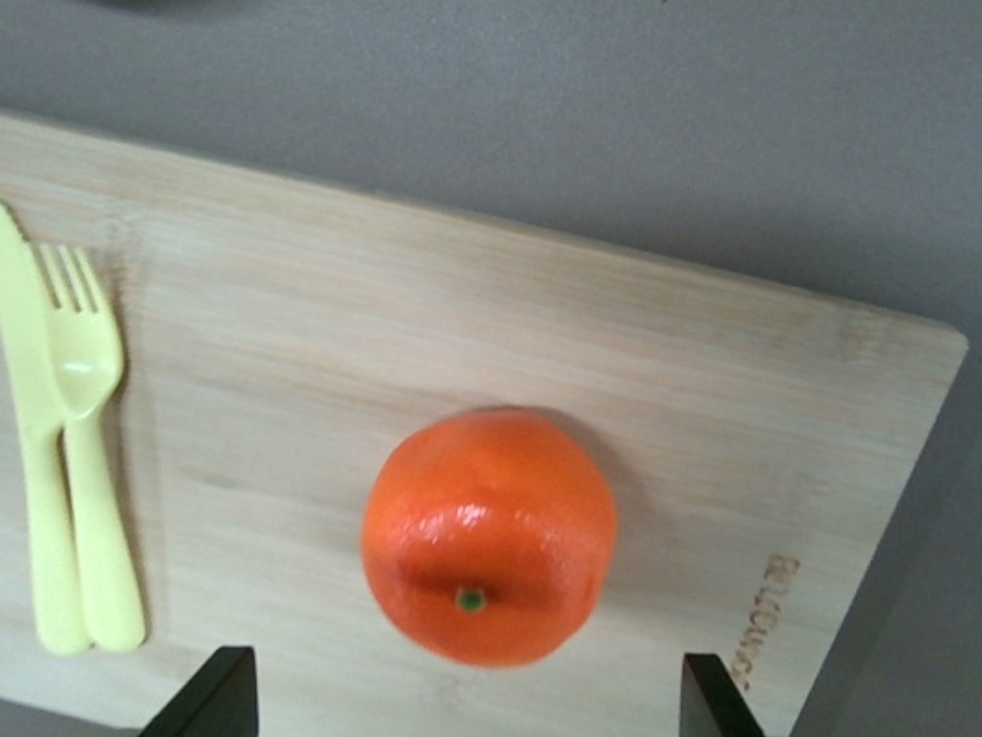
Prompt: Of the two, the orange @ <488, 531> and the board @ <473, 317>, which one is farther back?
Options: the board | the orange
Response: the board

